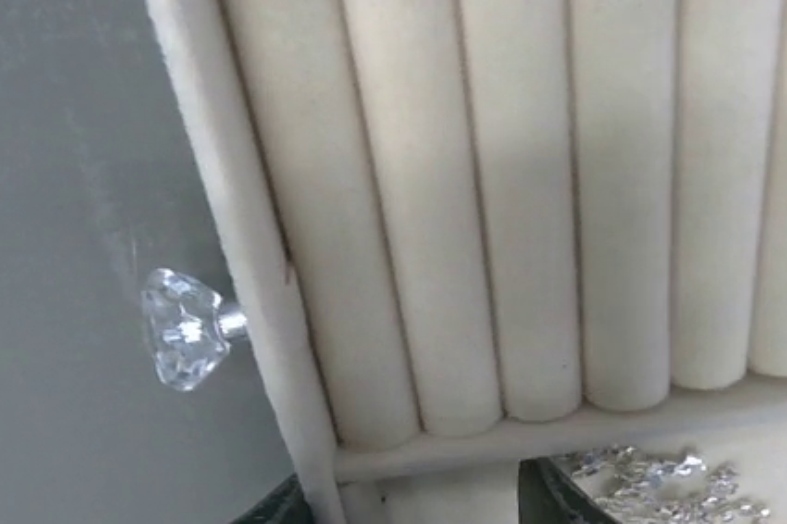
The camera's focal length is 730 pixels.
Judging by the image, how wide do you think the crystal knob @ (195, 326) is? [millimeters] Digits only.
18

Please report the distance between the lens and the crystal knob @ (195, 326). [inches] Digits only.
5.1

